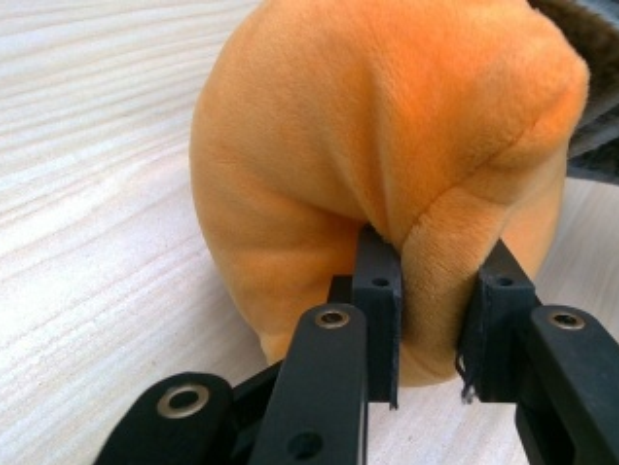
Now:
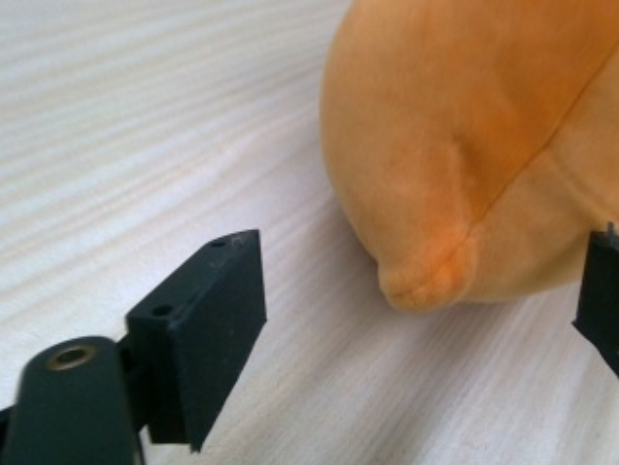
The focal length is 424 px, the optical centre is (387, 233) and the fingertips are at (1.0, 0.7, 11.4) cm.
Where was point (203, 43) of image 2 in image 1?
[101, 57]
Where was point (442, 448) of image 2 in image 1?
out of view
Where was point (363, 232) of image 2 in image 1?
[233, 291]
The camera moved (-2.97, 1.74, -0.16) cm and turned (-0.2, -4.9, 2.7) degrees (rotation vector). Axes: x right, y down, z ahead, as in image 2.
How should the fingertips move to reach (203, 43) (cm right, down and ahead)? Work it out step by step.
In image 1: (101, 57)
Lens distortion: small
Without the rotation = (101, 57) rotated by (0.2, 4.9, -2.7) degrees = (143, 77)
Parallax in x = 143 − 203 = -60 px
Pixels from centre = 143 − 387 = -244 px
Depth = (focal length × move right − pixels from centre × move ahead) / parallax = (424 × (-2.97) − (-244) × (-0.16)) / (-60) = (-1259.28 − 39.04) / (-60) = -1298.32 / (-60) = 21.6 cm
Right of the camera = (x − centre x) × depth / focal length = (203 − 387) × 21.6 / 424 = -9.4 cm
Down from the camera = (y − centre y) × depth / focal length = (43 − 233) × 21.6 / 424 = -9.7 cm
From the fingertips = (right, down, depth) − fingertips = (-9.4, -9.7, 21.6) − (1.0, 0.7, 11.4) = (-10.4, -10.4, 10.2) cm
Between the fingers? no
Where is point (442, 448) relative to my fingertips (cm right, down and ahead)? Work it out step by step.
In image 1: out of view, so can't triangulate
Depth by eye ≈ 12.6 cm
Right of the camera = (x − centre x) × depth / focal length = (442 − 387) × 12.6 / 424 = 1.6 cm
Down from the camera = (y − centre y) × depth / focal length = (448 − 233) × 12.6 / 424 = 6.4 cm
From the fingertips = (right, down, depth) − fingertips = (1.6, 6.4, 12.6) − (1.0, 0.7, 11.4) = (0.6, 5.7, 1.2) cm
Between the fingers? no
